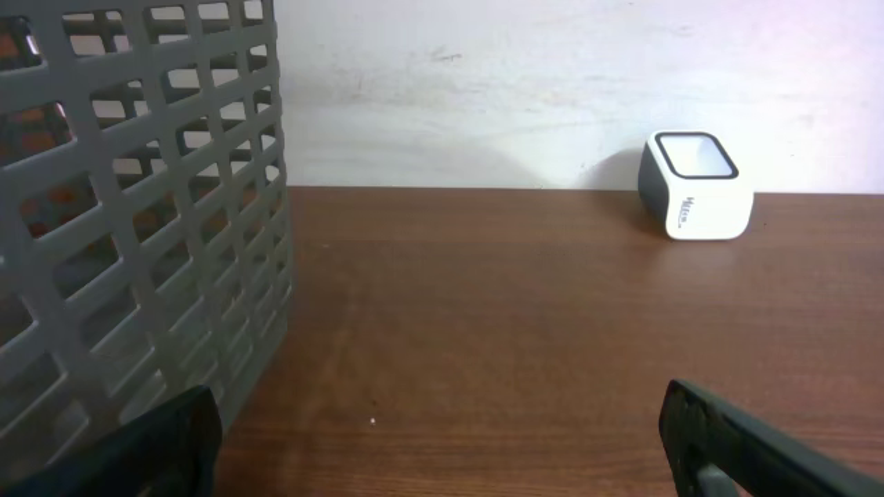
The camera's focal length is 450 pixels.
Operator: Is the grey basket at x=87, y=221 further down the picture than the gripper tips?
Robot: No.
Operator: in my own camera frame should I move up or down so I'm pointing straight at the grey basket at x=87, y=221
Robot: To point straight at the grey basket, the robot's hand shifts in its camera picture up.
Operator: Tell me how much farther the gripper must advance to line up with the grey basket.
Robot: The grey basket lies ahead of the gripper tips, along the gripper axis, by 5.8cm.
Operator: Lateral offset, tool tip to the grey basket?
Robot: Laterally, the grey basket lies away from the gripper tips by 11.1cm to the left.
